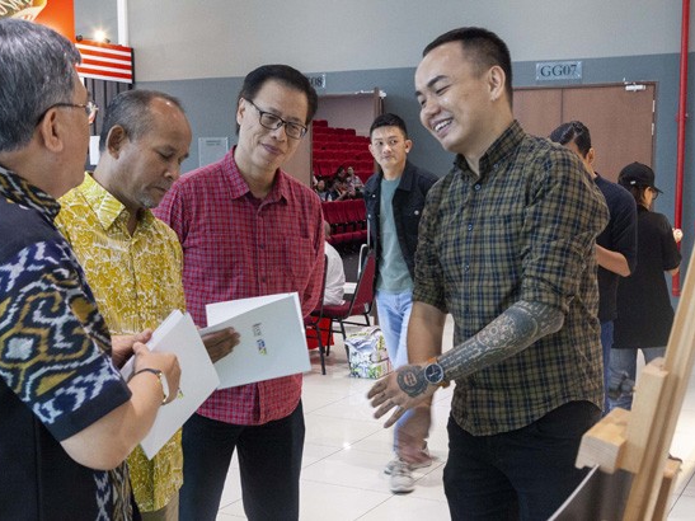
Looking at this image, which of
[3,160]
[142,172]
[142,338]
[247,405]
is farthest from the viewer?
[247,405]

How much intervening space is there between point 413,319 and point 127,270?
2.14ft

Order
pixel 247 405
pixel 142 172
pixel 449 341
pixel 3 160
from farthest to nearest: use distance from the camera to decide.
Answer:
pixel 449 341
pixel 247 405
pixel 142 172
pixel 3 160

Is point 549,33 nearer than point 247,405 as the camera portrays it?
No

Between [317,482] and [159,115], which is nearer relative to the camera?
[159,115]

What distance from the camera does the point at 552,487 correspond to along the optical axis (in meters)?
1.90

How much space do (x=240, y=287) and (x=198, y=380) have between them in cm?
79

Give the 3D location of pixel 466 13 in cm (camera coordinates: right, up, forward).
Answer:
(129, 266, 988)

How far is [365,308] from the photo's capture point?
7.62 meters

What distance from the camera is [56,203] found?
4.42 ft

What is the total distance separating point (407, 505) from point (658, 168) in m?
5.90

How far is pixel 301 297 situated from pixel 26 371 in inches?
65.9

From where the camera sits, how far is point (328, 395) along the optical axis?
6.52 m

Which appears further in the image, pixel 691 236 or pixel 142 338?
pixel 691 236

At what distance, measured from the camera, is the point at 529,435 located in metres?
1.93

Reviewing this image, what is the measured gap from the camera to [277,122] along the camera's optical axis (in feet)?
8.30

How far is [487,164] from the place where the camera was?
200cm

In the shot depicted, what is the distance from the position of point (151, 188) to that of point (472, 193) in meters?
0.72

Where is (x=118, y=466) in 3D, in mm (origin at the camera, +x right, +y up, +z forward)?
(-367, -332, 1498)

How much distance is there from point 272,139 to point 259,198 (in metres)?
0.19

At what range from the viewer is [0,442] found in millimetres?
1266

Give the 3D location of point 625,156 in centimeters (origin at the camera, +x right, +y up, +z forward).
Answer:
(280, 104, 916)

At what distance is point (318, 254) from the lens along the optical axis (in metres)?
2.98
